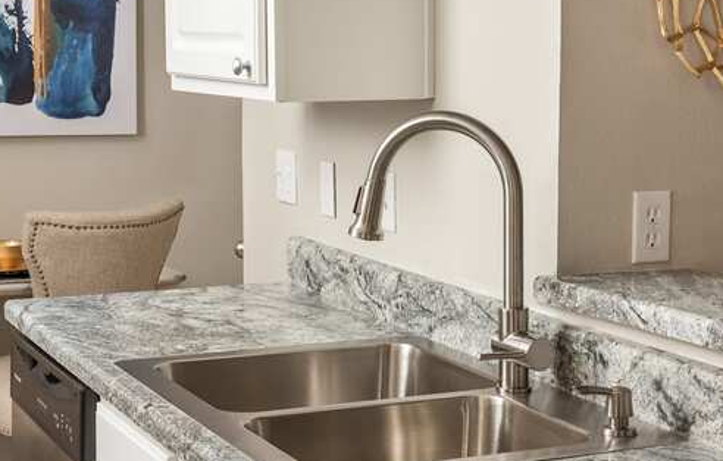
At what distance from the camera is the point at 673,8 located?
2.10 meters

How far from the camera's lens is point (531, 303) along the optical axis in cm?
215

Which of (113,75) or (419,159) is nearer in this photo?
(419,159)

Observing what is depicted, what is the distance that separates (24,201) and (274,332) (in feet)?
7.80

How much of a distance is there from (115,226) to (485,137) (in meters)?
2.19

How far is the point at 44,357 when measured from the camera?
247 cm

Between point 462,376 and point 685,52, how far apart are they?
1.99 ft

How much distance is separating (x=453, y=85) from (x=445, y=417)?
0.65 metres

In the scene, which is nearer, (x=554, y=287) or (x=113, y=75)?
(x=554, y=287)

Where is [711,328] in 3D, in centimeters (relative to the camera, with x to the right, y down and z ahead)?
(43, 12, 171)

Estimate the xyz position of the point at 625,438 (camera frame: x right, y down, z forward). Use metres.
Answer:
(0.33, 0.26, 1.76)

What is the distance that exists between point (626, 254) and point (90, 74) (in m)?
2.87

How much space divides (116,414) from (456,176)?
71cm

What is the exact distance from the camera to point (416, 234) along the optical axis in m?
2.58

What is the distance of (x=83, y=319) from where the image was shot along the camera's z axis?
2583 mm

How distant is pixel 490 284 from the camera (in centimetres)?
232

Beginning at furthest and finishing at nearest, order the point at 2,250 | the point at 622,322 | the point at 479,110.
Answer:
the point at 2,250
the point at 479,110
the point at 622,322

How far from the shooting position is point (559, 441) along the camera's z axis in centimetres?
188

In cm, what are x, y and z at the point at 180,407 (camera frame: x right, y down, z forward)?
(-25, 24, 193)

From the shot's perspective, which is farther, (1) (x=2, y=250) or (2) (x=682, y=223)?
(1) (x=2, y=250)

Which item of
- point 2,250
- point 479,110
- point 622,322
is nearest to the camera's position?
point 622,322

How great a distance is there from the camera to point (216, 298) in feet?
9.24

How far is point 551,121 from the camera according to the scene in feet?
6.92
